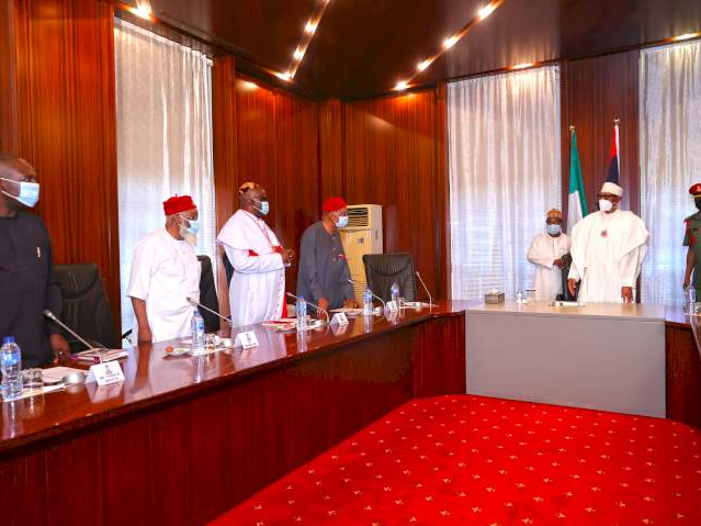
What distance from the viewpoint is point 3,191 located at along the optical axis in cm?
231

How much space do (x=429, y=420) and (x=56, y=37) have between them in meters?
3.56

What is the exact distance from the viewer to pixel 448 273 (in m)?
6.42

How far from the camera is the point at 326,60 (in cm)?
558

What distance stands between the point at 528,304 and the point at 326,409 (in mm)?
1966

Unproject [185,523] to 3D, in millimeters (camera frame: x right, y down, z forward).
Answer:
(-615, 972, 2060)

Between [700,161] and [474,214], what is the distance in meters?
2.29

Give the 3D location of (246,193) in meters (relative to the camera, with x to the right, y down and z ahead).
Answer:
(-0.73, -0.48, 3.84)

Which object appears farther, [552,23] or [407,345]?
[552,23]

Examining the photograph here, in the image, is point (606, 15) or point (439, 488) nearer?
point (439, 488)

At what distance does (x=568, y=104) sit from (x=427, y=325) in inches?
128

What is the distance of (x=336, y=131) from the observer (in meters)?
6.87

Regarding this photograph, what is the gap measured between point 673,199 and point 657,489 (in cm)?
384

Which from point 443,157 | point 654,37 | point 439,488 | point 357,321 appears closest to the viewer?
point 439,488

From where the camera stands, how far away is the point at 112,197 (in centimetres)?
411

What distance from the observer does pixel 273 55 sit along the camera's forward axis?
17.6 ft

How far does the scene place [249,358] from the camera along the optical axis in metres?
2.32

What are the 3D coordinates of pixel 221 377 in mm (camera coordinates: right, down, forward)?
(-468, 413, 1992)

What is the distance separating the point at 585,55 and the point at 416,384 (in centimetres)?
391

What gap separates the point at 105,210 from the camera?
13.4ft

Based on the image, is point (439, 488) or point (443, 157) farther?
point (443, 157)

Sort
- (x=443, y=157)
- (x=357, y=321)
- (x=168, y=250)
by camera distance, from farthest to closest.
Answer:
(x=443, y=157) → (x=357, y=321) → (x=168, y=250)

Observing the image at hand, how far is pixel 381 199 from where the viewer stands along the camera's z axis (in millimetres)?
6777
